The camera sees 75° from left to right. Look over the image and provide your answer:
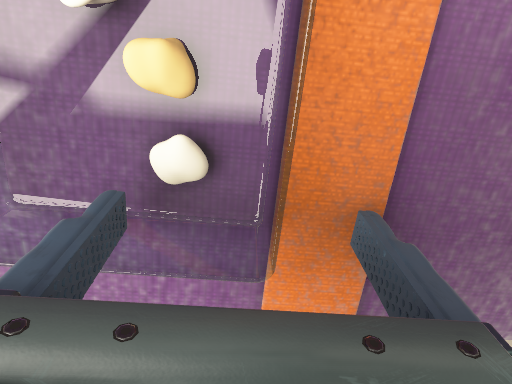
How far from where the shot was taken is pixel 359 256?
157mm

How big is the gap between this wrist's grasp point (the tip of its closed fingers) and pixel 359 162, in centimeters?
6.6

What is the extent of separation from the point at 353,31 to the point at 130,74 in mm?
98

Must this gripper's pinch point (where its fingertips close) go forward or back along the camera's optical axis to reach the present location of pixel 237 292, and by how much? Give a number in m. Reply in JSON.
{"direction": "forward", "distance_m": 0.041}

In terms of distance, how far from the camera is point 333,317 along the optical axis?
75 mm

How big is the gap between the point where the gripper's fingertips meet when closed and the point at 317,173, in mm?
45

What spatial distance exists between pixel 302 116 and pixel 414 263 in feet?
0.27

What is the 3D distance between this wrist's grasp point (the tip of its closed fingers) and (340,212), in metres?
0.06

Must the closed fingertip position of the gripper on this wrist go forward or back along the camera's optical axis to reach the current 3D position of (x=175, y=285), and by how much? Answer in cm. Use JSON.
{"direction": "forward", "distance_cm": 3.7}

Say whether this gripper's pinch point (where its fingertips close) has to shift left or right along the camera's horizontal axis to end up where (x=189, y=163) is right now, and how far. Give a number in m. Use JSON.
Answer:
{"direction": "left", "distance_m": 0.025}

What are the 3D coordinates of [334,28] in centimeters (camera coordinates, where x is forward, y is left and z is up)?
(14.5, -3.4, 7.1)

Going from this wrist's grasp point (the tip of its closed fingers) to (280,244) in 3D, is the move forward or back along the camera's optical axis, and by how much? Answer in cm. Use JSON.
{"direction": "forward", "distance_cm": 2.3}

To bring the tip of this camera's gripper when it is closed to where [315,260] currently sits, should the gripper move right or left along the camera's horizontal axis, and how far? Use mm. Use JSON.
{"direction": "right", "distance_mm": 40}

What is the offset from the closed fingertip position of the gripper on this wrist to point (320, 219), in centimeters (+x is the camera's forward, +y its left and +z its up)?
(1.8, -4.1, -0.2)

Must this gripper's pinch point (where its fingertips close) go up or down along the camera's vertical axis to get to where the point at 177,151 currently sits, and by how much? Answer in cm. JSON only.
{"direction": "up", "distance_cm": 3.2}

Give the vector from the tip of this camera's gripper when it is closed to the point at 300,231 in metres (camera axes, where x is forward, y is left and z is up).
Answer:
(0.020, -0.031, -0.009)

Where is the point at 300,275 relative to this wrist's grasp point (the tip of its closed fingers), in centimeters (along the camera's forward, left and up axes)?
(3.2, -3.2, -3.6)

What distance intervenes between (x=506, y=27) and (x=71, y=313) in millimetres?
200

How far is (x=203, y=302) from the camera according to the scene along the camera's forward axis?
0.21 metres

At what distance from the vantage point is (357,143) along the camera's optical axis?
166 millimetres
